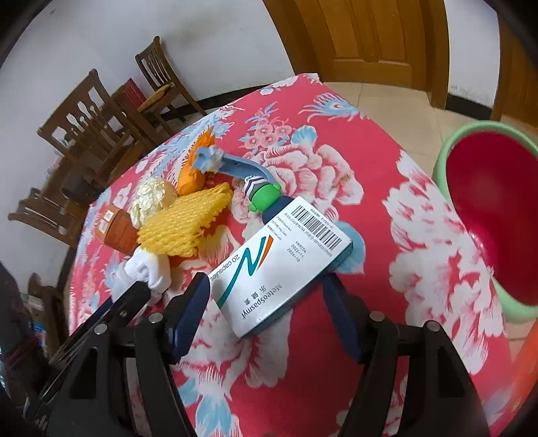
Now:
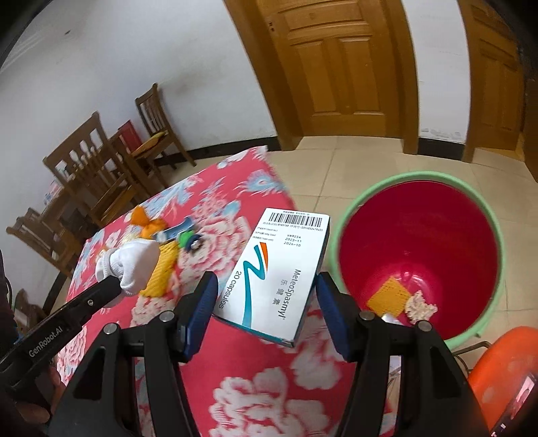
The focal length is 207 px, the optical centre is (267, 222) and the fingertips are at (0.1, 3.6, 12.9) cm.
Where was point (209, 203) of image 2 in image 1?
[264, 131]
